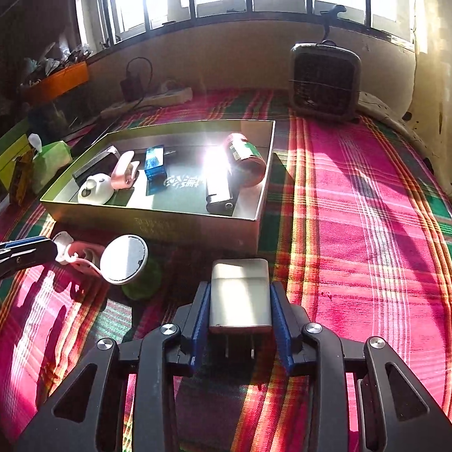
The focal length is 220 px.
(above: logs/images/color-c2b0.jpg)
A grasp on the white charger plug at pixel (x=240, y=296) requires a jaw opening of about 0.031 meters.
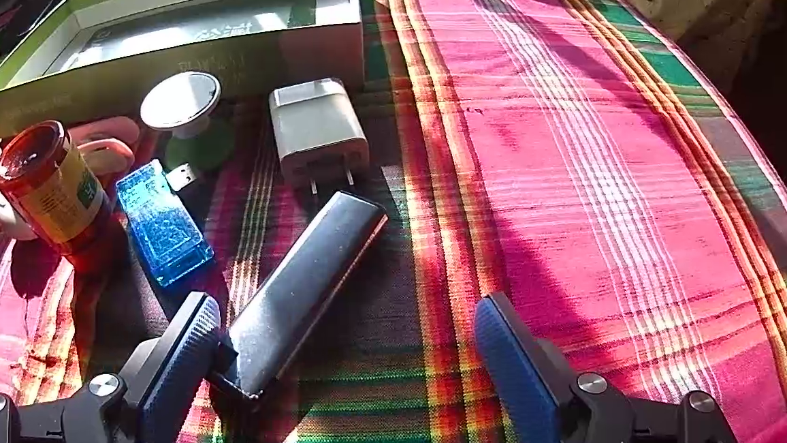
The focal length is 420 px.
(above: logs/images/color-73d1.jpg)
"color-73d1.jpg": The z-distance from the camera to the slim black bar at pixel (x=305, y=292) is 0.122 meters.
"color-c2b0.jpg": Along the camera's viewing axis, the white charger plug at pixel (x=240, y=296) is 0.110 meters out.
